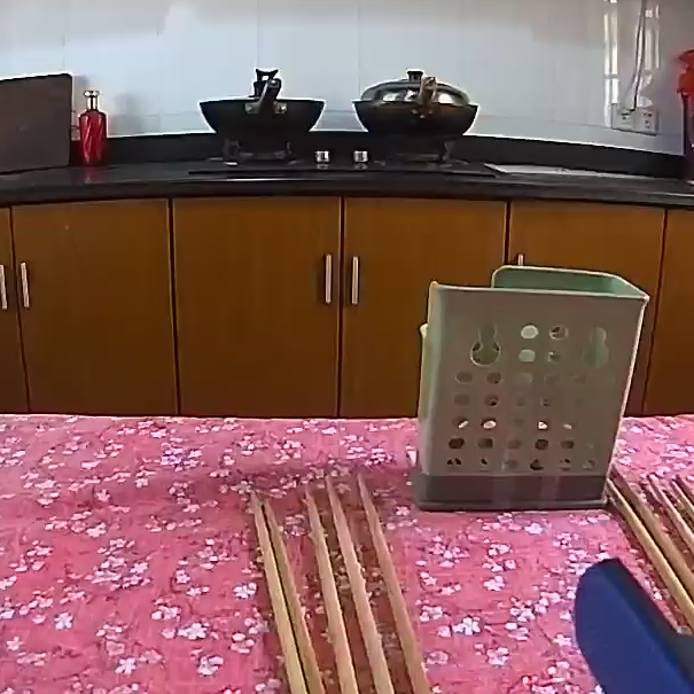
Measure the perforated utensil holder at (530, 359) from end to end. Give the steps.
Real size: about 15.2 cm
Opposite edges: (524, 509), (537, 268)
Apparent size = sqrt((537 - 524)^2 + (509 - 268)^2) = 241 px
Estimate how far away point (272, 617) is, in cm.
32.5
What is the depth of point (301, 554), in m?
0.379
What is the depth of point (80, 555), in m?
0.370
